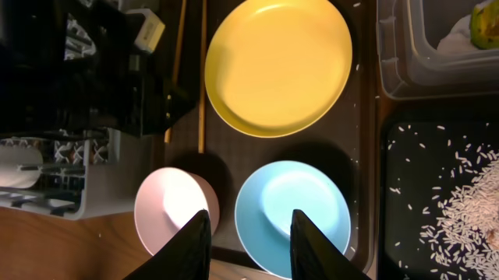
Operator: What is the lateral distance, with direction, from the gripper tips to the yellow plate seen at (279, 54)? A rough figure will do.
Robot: 4 cm right, approximately.
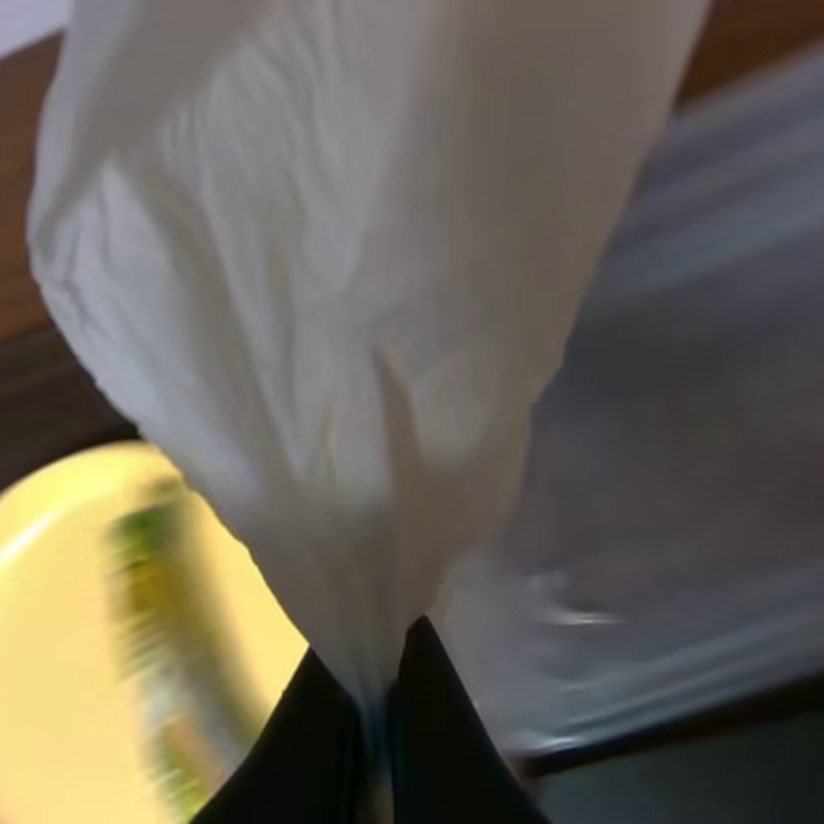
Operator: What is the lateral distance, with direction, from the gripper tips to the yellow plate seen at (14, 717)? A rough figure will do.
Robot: 15 cm left, approximately.
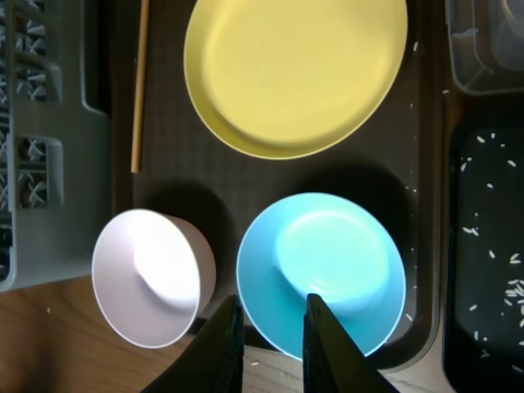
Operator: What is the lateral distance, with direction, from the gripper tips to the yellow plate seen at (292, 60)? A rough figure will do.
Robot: 2 cm right, approximately.
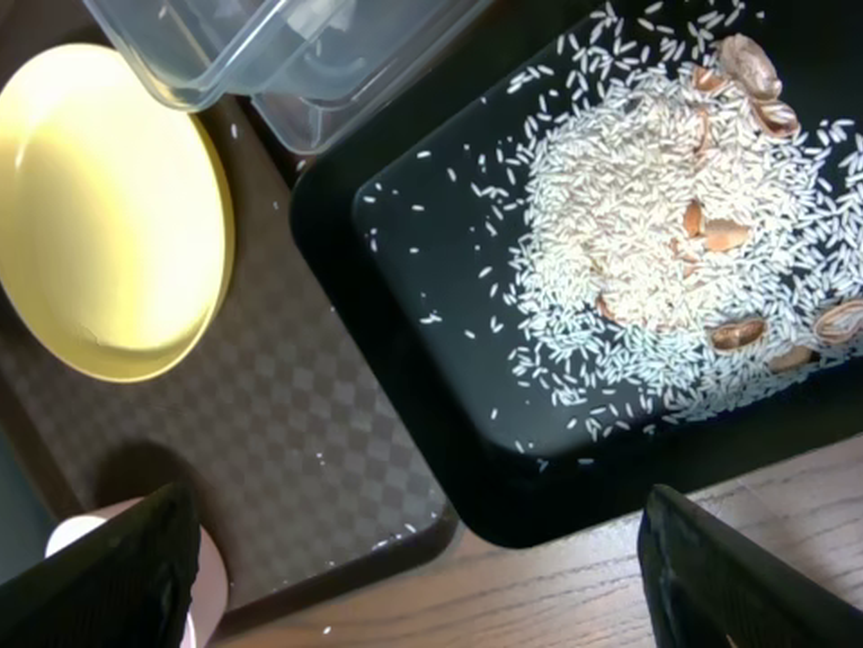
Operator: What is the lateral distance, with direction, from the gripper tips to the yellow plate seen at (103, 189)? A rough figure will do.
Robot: 18 cm left, approximately.
